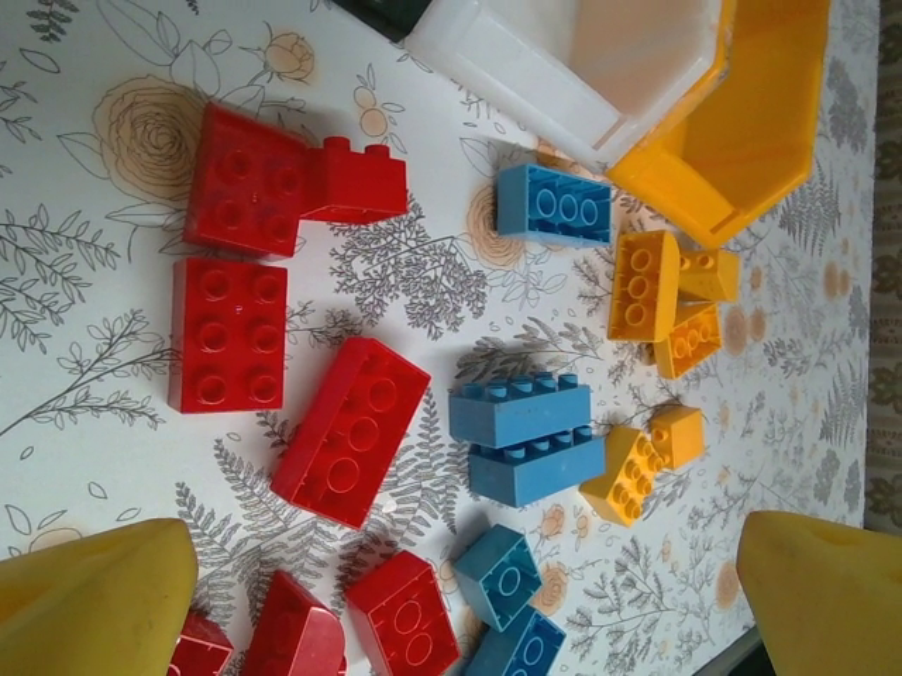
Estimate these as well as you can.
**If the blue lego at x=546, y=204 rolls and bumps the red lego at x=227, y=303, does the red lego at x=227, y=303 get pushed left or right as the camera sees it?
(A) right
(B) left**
B

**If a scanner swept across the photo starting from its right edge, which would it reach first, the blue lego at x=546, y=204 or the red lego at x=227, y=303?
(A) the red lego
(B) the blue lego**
B

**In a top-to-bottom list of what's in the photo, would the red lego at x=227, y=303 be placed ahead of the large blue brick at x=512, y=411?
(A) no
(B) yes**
B

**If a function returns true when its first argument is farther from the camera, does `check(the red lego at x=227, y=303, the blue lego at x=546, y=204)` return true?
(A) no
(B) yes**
A

